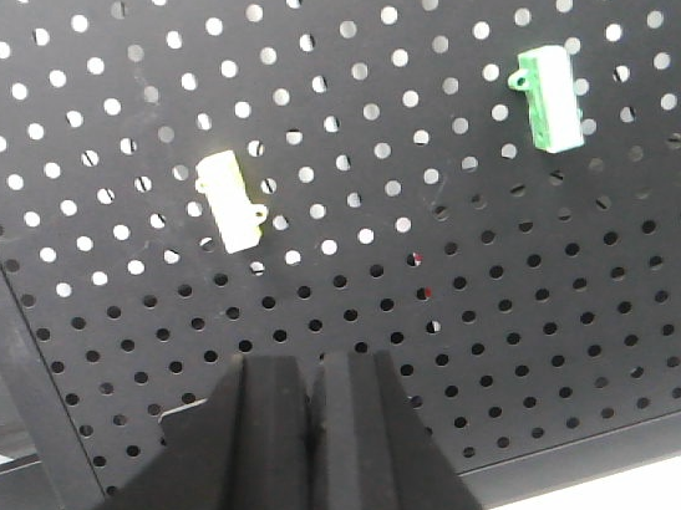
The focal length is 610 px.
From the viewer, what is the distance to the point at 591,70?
24.0cm

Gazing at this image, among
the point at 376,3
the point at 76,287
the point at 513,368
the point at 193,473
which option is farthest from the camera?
the point at 513,368

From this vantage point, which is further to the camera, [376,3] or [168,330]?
[168,330]

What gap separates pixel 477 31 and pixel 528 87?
0.095 feet

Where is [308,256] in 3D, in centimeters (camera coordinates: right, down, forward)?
(-1.3, 0.1, 25.1)

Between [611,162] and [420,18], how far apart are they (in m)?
0.096

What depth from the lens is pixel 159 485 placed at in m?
0.074

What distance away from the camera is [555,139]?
0.748 ft

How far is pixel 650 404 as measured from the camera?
280 millimetres

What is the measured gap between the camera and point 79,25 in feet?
0.733

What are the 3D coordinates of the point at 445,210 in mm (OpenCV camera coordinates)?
(43, -18, 254)

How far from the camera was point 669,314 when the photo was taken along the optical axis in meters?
0.269

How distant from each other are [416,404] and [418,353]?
28mm

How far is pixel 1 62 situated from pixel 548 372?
0.253 m

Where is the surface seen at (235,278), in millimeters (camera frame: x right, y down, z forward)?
(-43, 10, 252)

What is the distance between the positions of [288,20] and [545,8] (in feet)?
0.316

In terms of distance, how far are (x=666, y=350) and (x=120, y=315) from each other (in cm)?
23.4

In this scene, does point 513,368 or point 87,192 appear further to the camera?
point 513,368

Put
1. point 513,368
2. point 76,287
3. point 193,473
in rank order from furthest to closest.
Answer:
1. point 513,368
2. point 76,287
3. point 193,473

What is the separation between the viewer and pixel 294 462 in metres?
0.084

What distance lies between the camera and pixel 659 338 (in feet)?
0.892

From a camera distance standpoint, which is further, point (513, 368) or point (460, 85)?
point (513, 368)

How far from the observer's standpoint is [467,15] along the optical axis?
0.758 feet
